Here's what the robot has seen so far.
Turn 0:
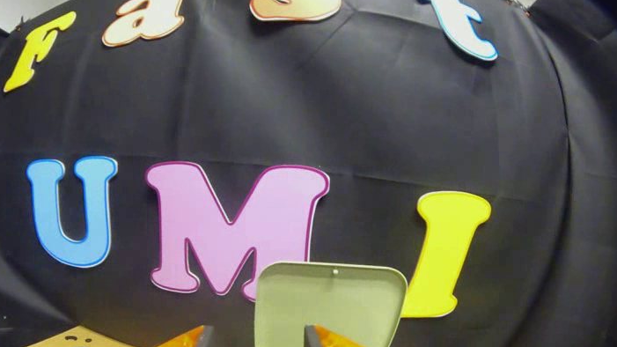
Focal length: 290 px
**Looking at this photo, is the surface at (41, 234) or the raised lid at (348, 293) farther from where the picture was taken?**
the surface at (41, 234)

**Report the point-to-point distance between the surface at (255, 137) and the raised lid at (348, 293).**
32.6 centimeters

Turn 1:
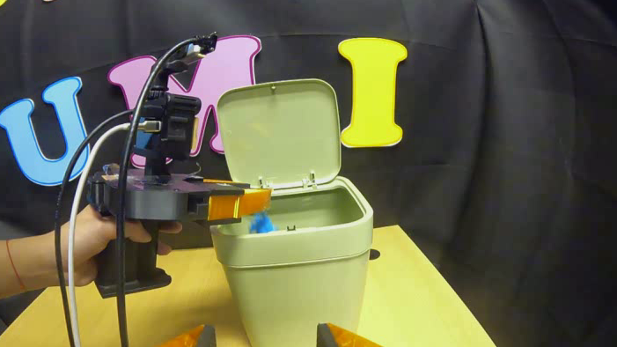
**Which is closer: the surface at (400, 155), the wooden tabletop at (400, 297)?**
the wooden tabletop at (400, 297)

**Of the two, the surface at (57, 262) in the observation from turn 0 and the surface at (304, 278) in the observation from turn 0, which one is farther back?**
the surface at (57, 262) in the observation from turn 0

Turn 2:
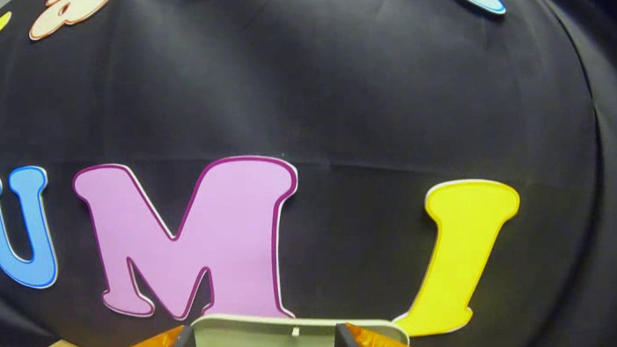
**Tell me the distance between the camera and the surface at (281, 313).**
36.0 centimeters

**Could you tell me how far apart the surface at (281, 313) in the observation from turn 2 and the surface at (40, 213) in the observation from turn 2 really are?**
46.3 centimeters

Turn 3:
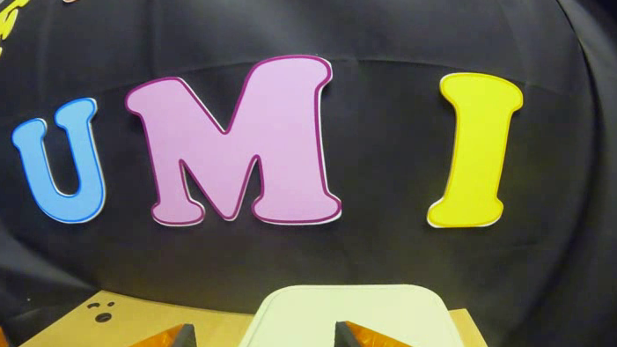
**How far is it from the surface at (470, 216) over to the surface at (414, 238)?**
11.5 centimeters

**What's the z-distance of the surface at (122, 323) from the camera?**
51.3 centimeters

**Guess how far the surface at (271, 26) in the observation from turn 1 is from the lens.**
53.1 centimeters

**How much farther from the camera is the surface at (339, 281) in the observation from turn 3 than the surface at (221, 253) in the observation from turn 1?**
19.7 centimeters

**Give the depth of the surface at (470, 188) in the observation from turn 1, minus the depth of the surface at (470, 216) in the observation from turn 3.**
30.2 centimeters

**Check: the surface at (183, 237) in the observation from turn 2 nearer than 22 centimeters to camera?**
no

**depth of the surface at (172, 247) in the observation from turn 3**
51.2 centimeters

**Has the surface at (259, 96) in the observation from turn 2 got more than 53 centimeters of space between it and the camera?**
no

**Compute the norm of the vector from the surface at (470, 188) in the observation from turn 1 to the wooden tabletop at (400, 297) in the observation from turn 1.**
43.5 centimeters

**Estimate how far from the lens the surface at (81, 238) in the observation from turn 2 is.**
34.1 centimeters

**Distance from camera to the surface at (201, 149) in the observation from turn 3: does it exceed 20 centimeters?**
yes

